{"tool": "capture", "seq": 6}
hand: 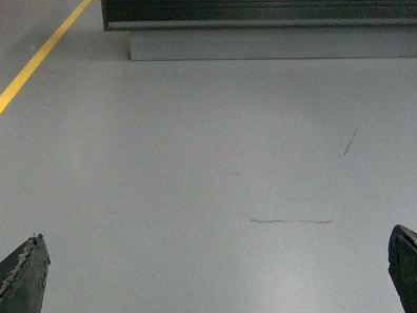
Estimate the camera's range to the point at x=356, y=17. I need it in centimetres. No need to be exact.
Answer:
Looks like 175 centimetres.
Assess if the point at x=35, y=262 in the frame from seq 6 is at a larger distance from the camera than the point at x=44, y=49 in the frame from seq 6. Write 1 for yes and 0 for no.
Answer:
0
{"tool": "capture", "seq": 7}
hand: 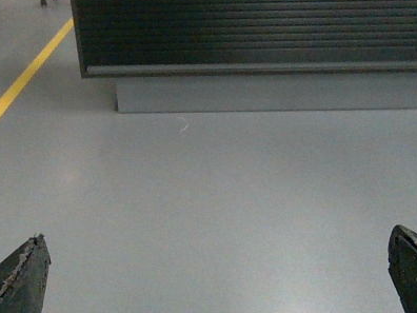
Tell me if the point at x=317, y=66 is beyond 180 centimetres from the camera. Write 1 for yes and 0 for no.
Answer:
0
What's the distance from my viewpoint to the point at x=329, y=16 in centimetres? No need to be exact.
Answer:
Approximately 125 centimetres.
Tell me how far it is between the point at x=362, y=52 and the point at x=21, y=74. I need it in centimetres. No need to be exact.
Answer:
roughly 133 centimetres
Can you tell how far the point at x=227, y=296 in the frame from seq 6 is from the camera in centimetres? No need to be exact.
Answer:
I'd say 82 centimetres.
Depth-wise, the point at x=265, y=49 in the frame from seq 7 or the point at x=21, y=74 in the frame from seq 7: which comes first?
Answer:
That's the point at x=265, y=49 in the frame from seq 7.
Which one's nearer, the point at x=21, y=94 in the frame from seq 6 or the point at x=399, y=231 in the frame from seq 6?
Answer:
The point at x=399, y=231 in the frame from seq 6, I think.
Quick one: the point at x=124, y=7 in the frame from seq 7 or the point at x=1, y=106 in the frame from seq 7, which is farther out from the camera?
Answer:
I think the point at x=1, y=106 in the frame from seq 7.
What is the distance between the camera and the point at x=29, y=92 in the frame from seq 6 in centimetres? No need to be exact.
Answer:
157 centimetres, roughly.
